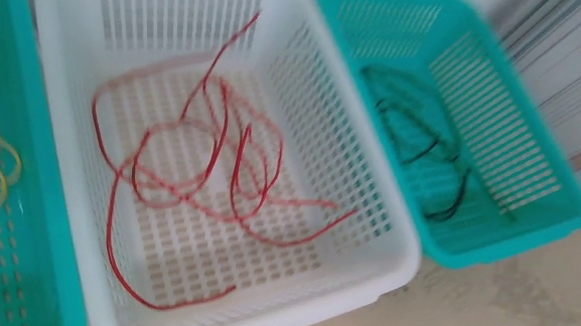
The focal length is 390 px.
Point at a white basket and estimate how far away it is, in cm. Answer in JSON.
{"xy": [109, 21], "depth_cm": 38.3}
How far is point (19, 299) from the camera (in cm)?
31.4
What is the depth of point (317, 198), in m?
0.432
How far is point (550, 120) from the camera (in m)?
0.685
